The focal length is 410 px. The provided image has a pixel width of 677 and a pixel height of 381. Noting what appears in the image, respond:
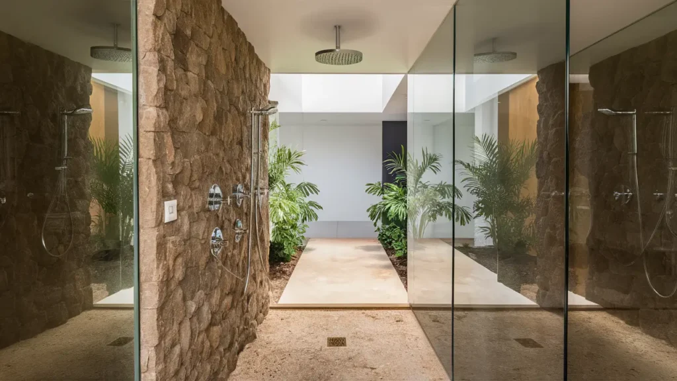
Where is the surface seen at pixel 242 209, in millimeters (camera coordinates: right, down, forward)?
(-682, 134, 2887)

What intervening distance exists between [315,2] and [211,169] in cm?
116

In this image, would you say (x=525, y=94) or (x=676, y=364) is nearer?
(x=676, y=364)

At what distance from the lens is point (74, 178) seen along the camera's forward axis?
1.26 metres

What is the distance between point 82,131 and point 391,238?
5.26 meters

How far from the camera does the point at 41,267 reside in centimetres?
111

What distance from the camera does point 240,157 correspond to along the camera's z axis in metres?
2.87

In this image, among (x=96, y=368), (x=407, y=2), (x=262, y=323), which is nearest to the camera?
(x=96, y=368)

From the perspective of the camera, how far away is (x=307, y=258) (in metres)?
5.56

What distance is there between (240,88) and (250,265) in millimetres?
1270

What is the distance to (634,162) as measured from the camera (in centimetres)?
103

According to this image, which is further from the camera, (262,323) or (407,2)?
(262,323)

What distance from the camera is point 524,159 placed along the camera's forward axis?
1526 millimetres

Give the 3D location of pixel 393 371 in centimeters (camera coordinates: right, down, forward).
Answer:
(35, 115, 259)

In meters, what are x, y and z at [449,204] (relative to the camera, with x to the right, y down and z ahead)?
(0.69, 0.08, 2.53)

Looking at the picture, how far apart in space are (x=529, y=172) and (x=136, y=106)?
1503mm

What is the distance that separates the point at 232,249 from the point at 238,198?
1.14ft

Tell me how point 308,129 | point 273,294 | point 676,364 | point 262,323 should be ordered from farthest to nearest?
point 308,129 > point 273,294 > point 262,323 > point 676,364

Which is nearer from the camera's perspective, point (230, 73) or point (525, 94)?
point (525, 94)

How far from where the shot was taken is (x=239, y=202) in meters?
2.77

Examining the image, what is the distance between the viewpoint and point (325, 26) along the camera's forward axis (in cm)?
280

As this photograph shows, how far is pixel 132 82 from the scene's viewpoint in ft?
5.13

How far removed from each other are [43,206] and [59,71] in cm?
40
